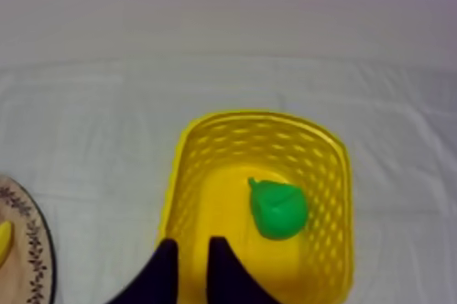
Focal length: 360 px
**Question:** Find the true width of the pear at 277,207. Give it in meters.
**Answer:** The pear at 277,207 is approximately 0.063 meters in width.

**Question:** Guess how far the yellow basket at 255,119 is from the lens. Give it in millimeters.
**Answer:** The yellow basket at 255,119 is at a depth of 371 millimeters.

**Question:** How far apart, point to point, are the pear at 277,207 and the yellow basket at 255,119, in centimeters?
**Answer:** Measured point to point, the pear at 277,207 and the yellow basket at 255,119 are 9.6 centimeters apart.

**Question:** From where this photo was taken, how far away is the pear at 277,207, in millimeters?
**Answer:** The estimated depth of the pear at 277,207 from the camera is 373 millimeters.

